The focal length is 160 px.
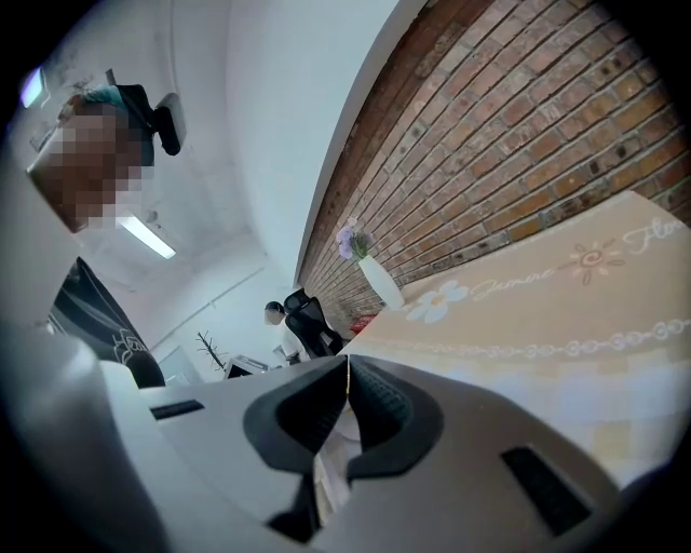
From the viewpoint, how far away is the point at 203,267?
8.685 feet

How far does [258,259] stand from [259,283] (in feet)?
1.662

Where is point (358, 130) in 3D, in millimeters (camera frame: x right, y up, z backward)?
(50, 641, -582)

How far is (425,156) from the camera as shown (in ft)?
1.558

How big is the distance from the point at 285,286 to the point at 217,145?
8.507 ft

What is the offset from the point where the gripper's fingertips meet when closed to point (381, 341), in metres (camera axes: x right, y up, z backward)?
(0.100, -0.130, -0.317)

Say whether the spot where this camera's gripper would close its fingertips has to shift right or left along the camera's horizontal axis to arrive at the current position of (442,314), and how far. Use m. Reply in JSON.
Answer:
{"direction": "right", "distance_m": 0.221}

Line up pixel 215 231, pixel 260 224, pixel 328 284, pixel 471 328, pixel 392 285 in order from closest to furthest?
pixel 471 328 < pixel 392 285 < pixel 328 284 < pixel 260 224 < pixel 215 231

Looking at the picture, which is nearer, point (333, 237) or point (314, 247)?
point (333, 237)

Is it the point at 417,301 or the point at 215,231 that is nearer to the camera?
the point at 417,301

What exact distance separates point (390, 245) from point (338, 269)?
2.372 feet

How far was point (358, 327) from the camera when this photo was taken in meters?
1.412

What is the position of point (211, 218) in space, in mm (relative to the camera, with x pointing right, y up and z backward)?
(-2398, 988, -2292)

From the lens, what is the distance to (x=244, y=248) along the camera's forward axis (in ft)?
10.052

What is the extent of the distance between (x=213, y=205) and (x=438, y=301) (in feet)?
10.526

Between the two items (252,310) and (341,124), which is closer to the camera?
(341,124)

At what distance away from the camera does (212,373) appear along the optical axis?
6.886 ft

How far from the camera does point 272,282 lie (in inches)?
122.05

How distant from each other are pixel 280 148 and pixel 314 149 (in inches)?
15.17

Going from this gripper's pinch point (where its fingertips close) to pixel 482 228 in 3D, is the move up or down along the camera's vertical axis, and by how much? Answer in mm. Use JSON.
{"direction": "up", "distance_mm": 217}

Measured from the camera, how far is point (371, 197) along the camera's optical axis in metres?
0.767

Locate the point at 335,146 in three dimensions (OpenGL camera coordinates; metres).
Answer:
(-0.055, 0.568, -0.611)

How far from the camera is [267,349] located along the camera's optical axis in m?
2.677

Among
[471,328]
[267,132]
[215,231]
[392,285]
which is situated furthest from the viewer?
[215,231]

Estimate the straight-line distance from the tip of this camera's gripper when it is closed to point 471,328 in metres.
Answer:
0.257

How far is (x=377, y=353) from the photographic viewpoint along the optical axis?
0.381 meters

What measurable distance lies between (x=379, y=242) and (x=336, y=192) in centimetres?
40.6
